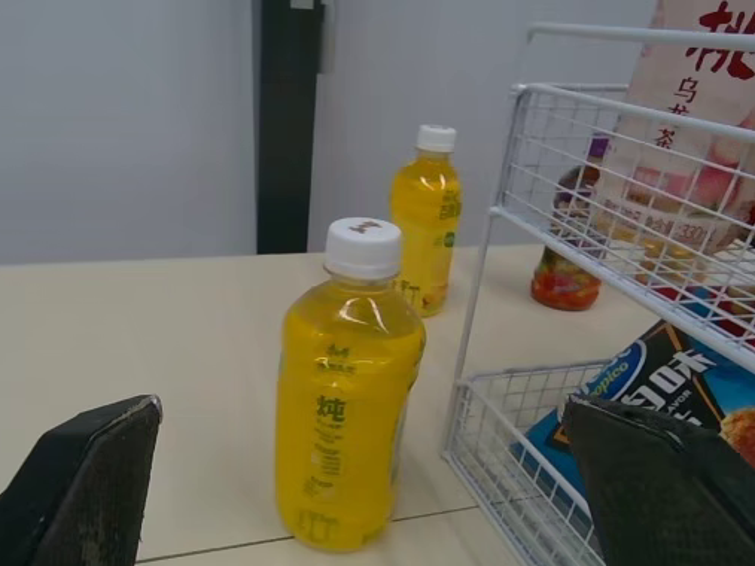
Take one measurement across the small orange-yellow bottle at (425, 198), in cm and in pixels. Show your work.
True size: about 16.0 cm
Opposite edges: (425, 125), (425, 316)
Apparent size = 316 - 125 = 191 px
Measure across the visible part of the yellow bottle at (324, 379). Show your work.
True size: about 5.7 cm
Opposite edges: (279, 370), (408, 396)
Apparent size = sqrt((408 - 279)^2 + (396 - 370)^2) = 132 px
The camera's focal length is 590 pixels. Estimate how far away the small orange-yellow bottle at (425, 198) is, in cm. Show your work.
Distance from the camera = focal length * true size / apparent size = 590 * 16.0 / 191 = 49.4 cm
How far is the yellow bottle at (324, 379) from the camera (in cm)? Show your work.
Distance from the camera = focal length * true size / apparent size = 590 * 5.7 / 132 = 25.5 cm
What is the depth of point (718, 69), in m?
0.222
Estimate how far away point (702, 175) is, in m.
0.230
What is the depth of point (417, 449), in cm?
37.3
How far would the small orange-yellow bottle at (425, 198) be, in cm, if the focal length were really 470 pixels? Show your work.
Distance from the camera = focal length * true size / apparent size = 470 * 16.0 / 191 = 39.4 cm
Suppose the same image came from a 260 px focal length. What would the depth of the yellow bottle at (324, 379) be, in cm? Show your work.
Distance from the camera = focal length * true size / apparent size = 260 * 5.7 / 132 = 11.2 cm
